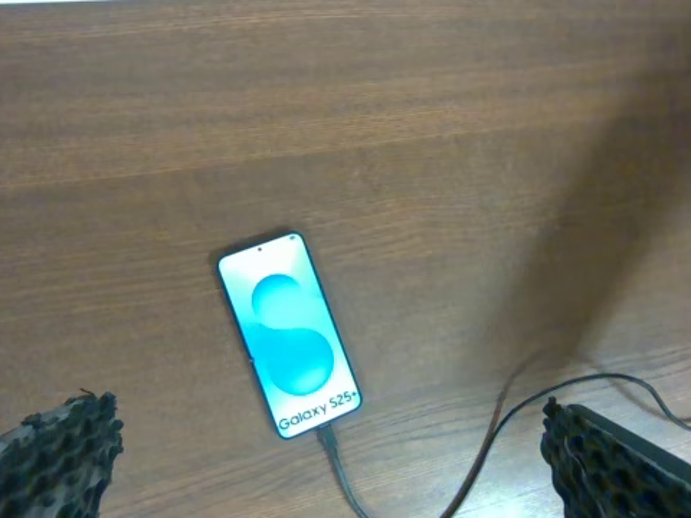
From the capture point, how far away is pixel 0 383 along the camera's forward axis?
340 millimetres

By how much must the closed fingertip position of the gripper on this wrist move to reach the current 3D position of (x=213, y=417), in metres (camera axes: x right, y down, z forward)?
(-0.104, 0.094, 0.277)

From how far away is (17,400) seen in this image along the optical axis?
1.121 feet

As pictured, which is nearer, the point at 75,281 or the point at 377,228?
the point at 75,281

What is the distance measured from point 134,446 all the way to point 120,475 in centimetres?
2.3

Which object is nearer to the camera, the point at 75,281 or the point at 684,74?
the point at 75,281

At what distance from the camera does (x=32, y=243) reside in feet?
1.161

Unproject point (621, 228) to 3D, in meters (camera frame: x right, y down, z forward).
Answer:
(0.284, -0.032, 0.482)

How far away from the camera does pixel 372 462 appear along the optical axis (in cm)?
39.9

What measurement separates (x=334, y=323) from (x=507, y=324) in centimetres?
16.7

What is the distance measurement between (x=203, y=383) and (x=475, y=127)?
340 millimetres

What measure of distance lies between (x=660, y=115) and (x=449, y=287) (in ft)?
1.036

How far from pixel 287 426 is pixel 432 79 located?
1.118 feet

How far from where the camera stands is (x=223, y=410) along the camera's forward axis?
375 millimetres

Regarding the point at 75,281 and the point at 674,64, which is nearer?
the point at 75,281

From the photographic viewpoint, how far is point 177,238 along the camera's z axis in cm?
37.9

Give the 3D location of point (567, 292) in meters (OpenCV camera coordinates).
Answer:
(0.218, 0.033, 0.460)

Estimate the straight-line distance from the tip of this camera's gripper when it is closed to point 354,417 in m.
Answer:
0.321

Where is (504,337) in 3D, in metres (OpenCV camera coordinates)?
(0.149, 0.074, 0.439)

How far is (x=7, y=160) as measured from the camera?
35.5cm

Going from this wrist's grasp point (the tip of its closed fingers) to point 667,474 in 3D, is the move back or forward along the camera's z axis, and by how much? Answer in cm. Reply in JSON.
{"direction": "back", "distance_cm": 2.8}

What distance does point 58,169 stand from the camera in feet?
1.191

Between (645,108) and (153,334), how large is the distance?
0.543 m

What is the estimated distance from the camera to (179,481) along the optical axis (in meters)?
0.362

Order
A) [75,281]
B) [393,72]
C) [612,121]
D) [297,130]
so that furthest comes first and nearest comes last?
[612,121], [393,72], [297,130], [75,281]

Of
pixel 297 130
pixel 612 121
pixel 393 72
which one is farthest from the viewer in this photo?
pixel 612 121

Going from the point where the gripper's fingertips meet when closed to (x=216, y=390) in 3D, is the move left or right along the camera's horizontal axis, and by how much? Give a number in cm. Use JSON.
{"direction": "left", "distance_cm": 10.2}
